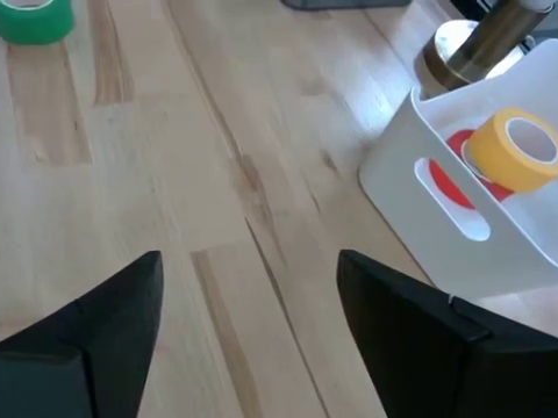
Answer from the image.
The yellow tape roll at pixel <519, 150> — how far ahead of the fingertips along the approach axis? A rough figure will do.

7 inches from the fingertips.

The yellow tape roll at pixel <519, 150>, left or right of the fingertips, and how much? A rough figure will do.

Estimate: 8 inches right.

